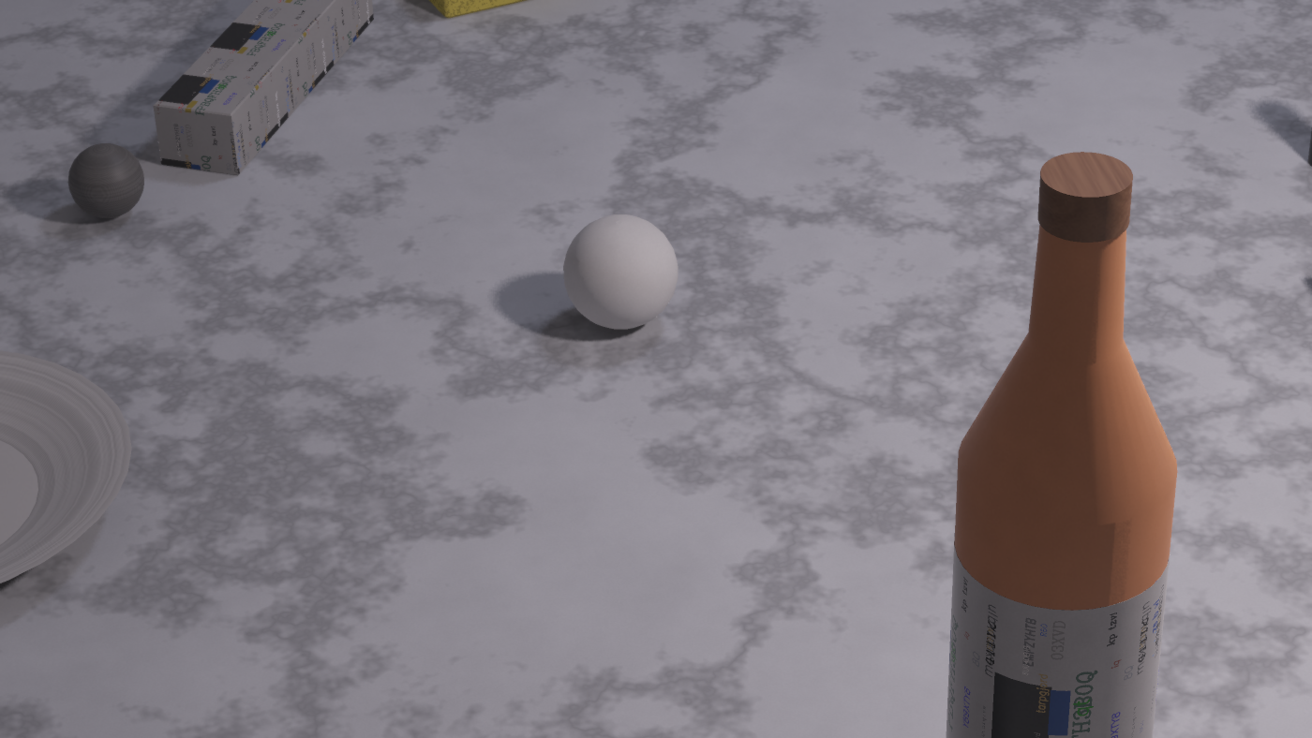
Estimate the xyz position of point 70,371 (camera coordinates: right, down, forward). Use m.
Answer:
(-0.279, 0.001, 1.357)

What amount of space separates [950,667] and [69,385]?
50.5 cm

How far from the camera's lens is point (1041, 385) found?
3.141 feet

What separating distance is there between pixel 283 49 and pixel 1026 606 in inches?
29.37

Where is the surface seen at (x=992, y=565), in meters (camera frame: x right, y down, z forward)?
(0.117, 0.068, 0.985)

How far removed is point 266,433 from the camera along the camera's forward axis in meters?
1.348

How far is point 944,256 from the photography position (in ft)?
4.812

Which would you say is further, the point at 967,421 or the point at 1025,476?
the point at 967,421

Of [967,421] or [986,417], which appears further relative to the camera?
[967,421]

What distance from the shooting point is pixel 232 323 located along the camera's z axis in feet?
4.689

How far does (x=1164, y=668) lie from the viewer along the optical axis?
118.7 cm

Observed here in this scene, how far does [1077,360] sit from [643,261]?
0.458 m

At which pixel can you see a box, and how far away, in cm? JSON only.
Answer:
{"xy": [253, 81], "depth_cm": 156.6}

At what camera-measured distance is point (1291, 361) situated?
137.8cm

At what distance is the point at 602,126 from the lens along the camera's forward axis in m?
1.591

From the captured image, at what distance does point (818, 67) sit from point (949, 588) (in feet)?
1.609

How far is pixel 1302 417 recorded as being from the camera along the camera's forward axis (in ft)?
4.389

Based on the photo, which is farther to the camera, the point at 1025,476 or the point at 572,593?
the point at 572,593
